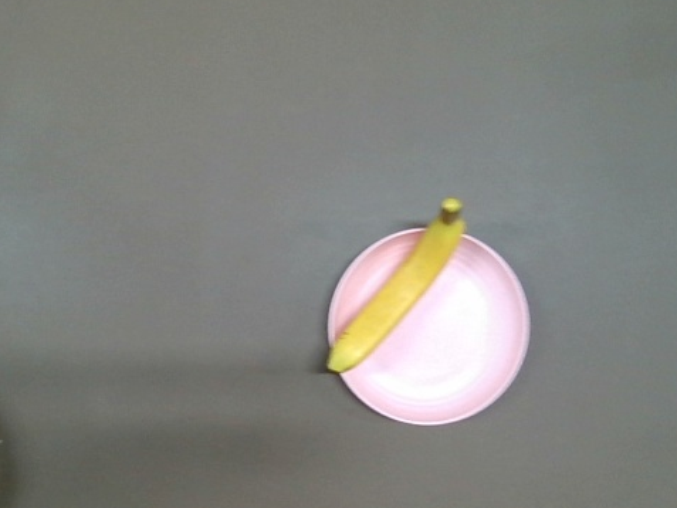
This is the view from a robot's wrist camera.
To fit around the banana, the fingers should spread 3.4 centimetres.
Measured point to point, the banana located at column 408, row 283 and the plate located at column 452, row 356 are 10.0 centimetres apart.
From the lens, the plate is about 56.7 centimetres away.
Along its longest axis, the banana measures 18.3 centimetres.
